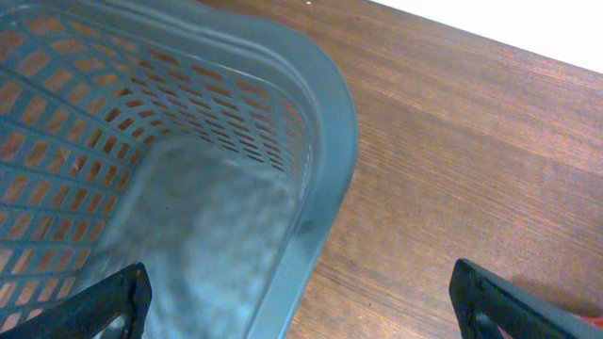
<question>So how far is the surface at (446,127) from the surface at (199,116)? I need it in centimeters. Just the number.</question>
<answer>33.4</answer>
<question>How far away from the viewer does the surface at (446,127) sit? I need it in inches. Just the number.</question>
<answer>17.1</answer>
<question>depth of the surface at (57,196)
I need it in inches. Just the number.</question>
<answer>12.7</answer>
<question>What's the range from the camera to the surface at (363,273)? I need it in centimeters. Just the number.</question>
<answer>40.0</answer>
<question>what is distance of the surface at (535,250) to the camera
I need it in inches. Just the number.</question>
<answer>15.3</answer>
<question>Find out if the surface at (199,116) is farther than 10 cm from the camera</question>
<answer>yes</answer>
